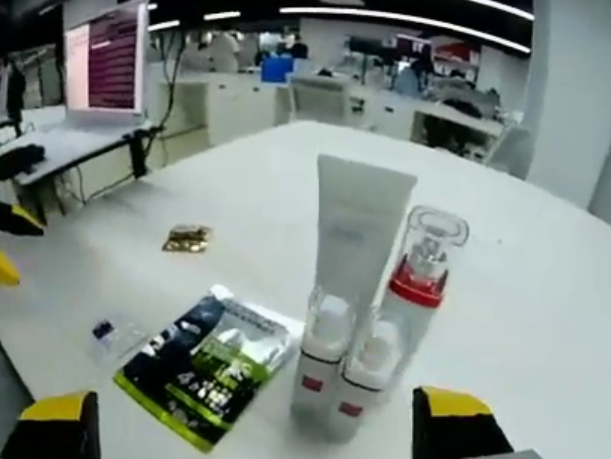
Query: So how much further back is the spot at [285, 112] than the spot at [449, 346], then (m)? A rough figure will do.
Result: 2.3 meters
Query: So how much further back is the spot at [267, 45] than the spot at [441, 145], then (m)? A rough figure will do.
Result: 2.1 meters
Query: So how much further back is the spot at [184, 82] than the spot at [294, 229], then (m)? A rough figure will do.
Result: 2.5 meters
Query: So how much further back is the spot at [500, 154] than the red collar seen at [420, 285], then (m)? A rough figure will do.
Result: 1.3 meters
